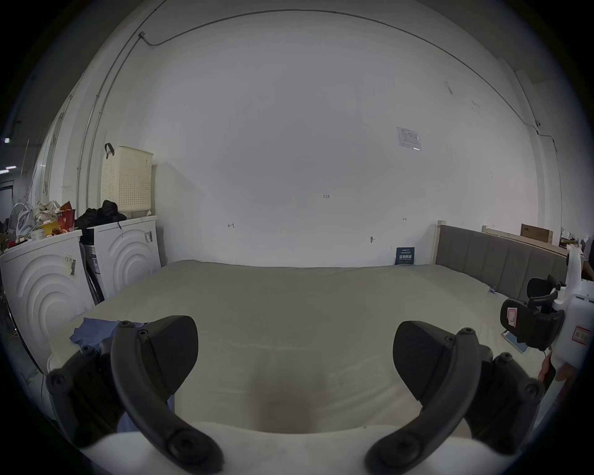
Q: How far into the scene is the surface at 343,92, counting from the camera?
A: 96.4 cm
Q: How far into the scene is the surface at 217,178, counting from the camera?
A: 108.6 cm
Q: How far into the scene is the surface at 304,258, counting from the camera?
A: 118.1 cm
Q: How far into the scene is the surface at 290,195, counting from the camera?
A: 111.1 cm
Q: How far into the scene is the surface at 224,243, counting from the camera?
A: 116.4 cm
Q: How far into the scene is the surface at 251,334, counting from the camera?
A: 47.4 cm
Q: I want to know how far the surface at 343,92 is from the surface at 224,243.
A: 140.5 cm
Q: So how far away from us is the surface at 209,280 in this picture?
A: 85.3 cm
